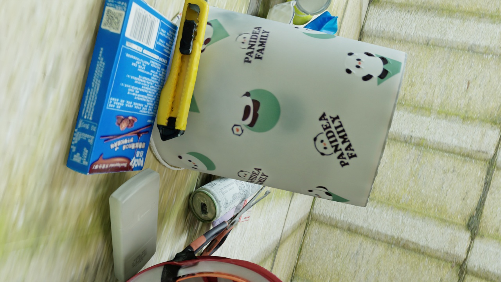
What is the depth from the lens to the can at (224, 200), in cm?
61.7
